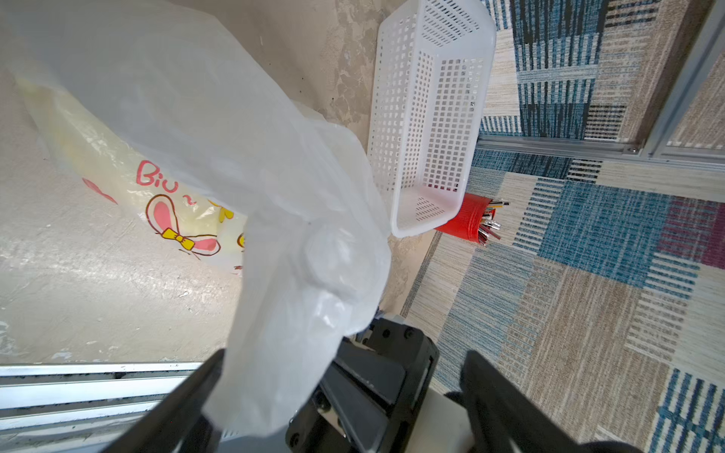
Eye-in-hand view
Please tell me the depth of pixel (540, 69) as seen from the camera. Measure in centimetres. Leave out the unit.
57.5

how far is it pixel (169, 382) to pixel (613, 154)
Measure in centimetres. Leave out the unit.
102.5

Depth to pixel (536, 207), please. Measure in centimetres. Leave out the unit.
72.2

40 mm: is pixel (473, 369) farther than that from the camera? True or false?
True.

